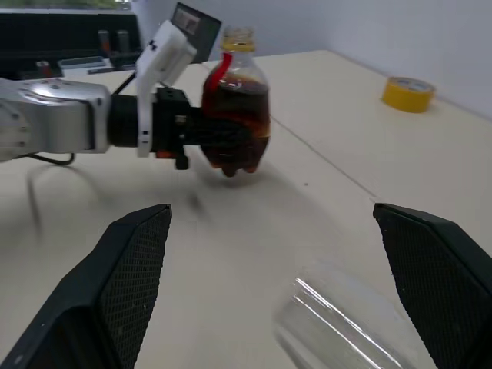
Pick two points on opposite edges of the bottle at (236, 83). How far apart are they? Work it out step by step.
True span ~ 15.2 cm
Endpoints: (235, 174), (237, 28)
Span in pixels = sqrt((237 - 235)**2 + (174 - 28)**2) = 146 px
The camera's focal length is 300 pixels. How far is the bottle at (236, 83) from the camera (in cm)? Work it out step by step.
Depth = focal length * true span / span in pixels = 300 * 15.2 / 146 = 31.2 cm
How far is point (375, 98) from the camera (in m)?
0.594
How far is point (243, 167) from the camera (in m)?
0.348
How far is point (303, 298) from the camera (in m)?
0.245
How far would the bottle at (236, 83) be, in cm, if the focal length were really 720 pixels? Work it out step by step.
Depth = focal length * true span / span in pixels = 720 * 15.2 / 146 = 75.0 cm
